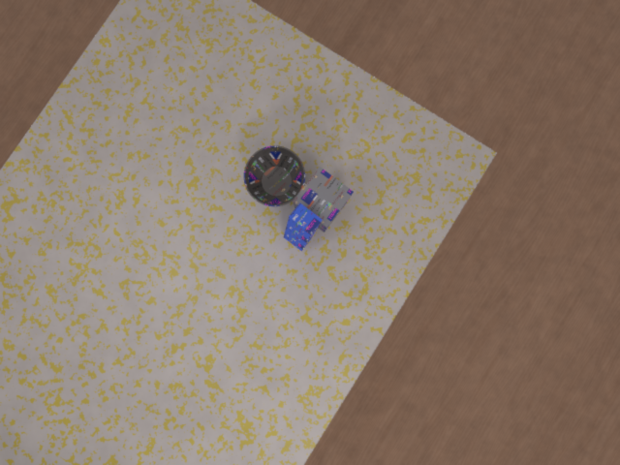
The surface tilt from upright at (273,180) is 90°.
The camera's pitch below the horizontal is 86°.
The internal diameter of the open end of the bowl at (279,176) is 105 mm.
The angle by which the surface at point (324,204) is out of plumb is 90°.
